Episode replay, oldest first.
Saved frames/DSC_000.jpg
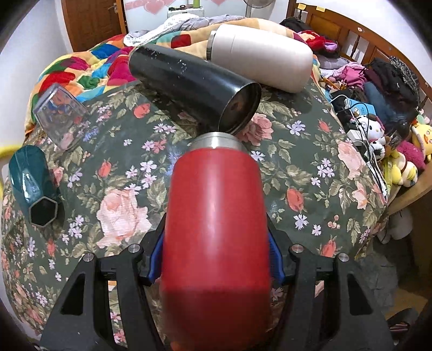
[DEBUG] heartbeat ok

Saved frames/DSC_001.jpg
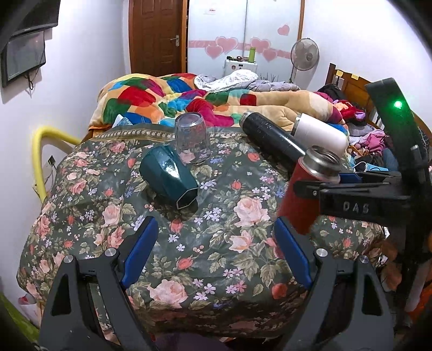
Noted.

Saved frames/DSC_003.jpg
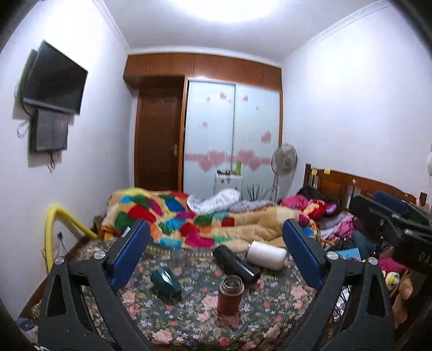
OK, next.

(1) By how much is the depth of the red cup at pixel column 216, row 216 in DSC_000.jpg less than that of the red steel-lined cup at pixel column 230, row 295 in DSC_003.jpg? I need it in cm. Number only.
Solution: 22.8
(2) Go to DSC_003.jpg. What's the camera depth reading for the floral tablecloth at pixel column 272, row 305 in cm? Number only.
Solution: 34.3
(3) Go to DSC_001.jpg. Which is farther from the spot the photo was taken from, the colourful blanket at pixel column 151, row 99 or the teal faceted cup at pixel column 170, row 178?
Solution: colourful blanket
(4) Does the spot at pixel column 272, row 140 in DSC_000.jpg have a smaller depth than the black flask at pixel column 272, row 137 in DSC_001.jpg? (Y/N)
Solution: Y.
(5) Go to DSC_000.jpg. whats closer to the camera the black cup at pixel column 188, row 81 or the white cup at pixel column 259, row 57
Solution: black cup
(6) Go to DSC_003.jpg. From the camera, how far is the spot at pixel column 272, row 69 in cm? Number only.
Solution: 228.8
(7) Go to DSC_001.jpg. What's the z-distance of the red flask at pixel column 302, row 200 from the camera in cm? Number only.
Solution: 16.2
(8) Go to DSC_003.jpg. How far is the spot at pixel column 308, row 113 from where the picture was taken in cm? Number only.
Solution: 176.4
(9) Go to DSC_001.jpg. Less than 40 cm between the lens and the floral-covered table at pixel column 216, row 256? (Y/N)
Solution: Y.
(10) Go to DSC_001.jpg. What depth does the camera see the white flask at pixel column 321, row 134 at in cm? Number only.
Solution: 31.4
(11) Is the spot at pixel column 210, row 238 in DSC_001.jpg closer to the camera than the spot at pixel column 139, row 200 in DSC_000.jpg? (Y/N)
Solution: N.
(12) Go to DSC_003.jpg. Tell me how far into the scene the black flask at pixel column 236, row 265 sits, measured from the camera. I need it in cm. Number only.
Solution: 46.8
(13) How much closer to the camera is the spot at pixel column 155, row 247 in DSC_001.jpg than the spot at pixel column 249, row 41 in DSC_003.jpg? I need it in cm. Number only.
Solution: 151.5
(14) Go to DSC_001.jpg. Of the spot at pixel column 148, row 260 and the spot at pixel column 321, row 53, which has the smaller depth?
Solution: spot at pixel column 148, row 260
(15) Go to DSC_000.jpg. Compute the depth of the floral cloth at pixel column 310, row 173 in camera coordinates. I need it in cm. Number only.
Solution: 15.1
